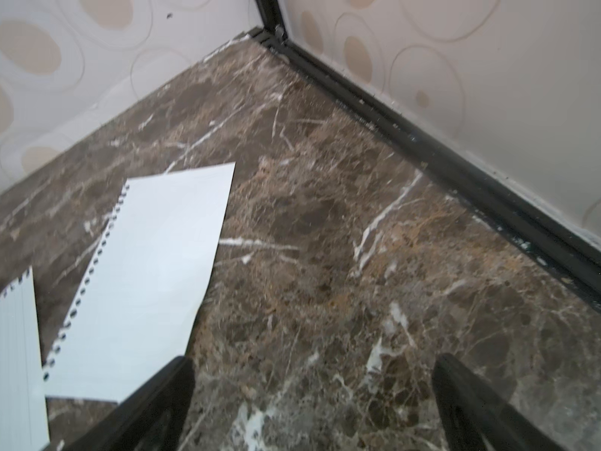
**Is the spot at pixel (181, 233) less than 11 cm out from the lens?
A) Yes B) No**
B

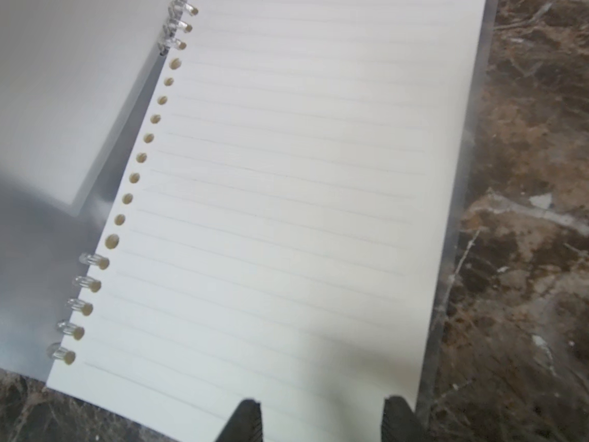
**Is the spot at pixel (365, 28) less than 30 cm out from the lens?
A) No B) Yes**
B

